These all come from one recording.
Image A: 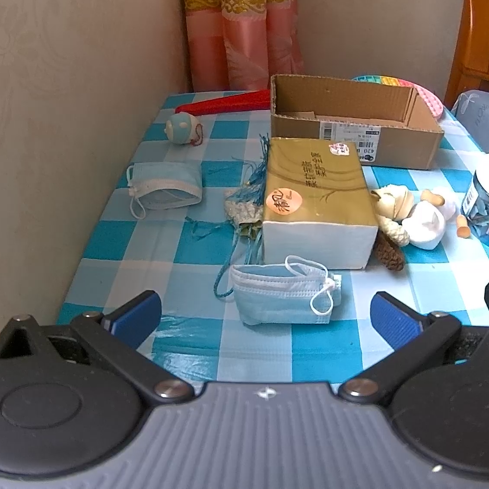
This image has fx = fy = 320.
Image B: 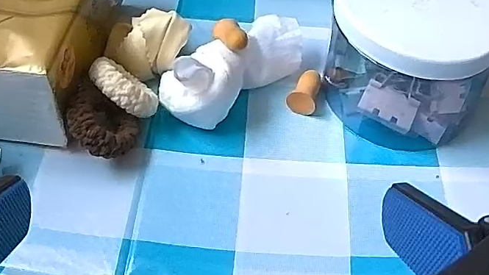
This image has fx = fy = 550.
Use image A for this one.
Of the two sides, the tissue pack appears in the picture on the right.
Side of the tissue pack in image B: left.
